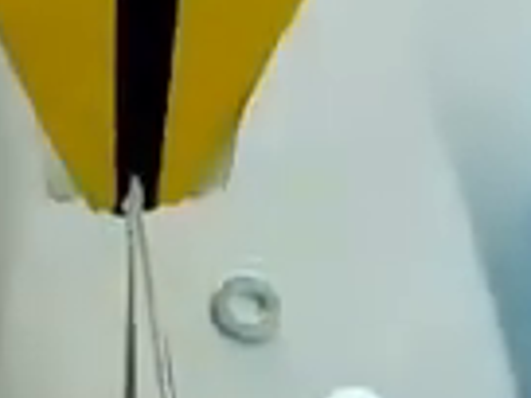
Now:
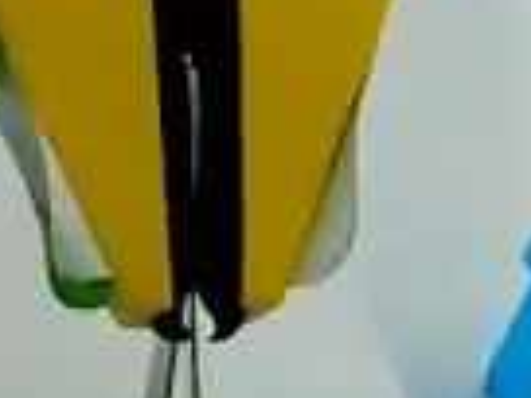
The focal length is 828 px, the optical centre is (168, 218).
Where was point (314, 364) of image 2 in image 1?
[365, 152]
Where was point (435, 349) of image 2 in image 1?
[505, 138]
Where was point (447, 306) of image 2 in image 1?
[519, 90]
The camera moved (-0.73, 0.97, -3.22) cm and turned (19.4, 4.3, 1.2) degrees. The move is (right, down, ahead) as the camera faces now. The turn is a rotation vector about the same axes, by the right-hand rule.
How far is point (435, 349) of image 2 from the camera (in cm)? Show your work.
Match in image 1: (505, 138)
Lens distortion: too large to triangulate
Depth by eye: about 25.0 cm
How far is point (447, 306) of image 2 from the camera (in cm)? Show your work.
Match in image 1: (519, 90)
Lens distortion: too large to triangulate
Depth by eye: about 27.0 cm
